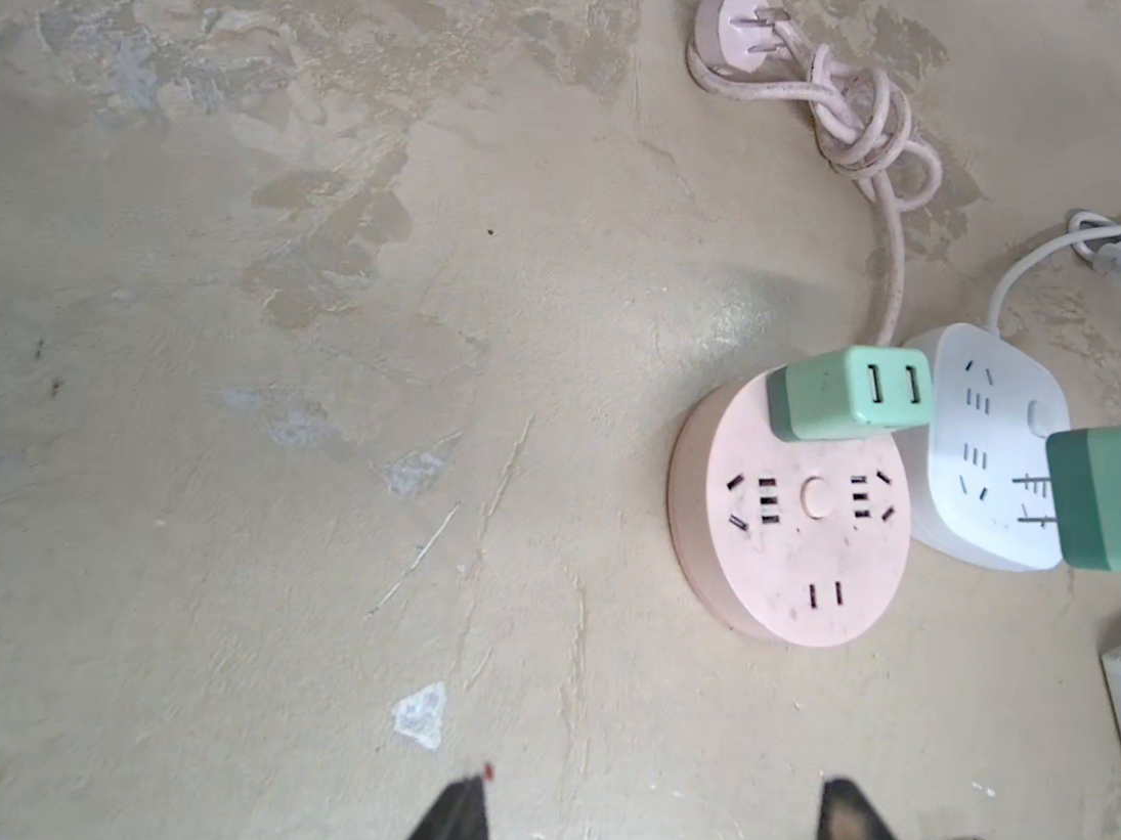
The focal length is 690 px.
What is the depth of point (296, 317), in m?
0.223
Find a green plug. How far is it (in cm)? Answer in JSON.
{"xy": [860, 391], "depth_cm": 22.7}
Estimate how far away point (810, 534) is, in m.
0.261
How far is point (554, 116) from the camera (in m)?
0.284
